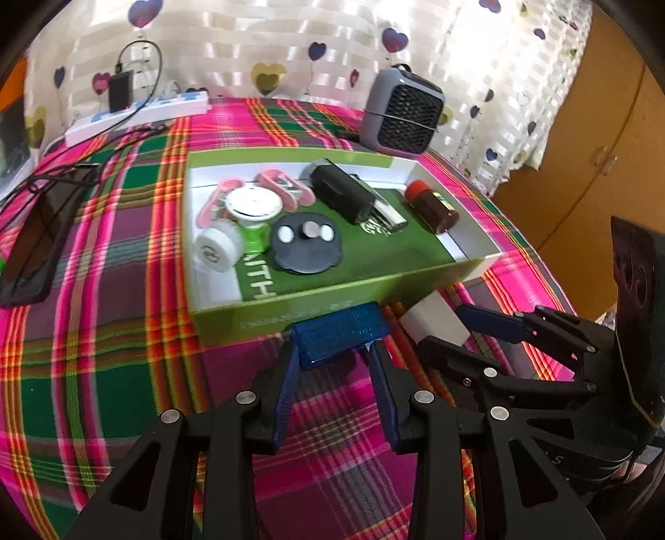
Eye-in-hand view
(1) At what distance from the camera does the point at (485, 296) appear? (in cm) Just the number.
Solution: 20.5
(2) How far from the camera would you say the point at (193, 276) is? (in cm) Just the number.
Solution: 13.1
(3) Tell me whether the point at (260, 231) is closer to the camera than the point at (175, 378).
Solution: No
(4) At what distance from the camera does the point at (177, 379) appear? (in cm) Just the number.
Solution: 10.1
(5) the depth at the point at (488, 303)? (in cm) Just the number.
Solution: 20.0
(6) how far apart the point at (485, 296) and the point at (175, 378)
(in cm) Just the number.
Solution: 24.2
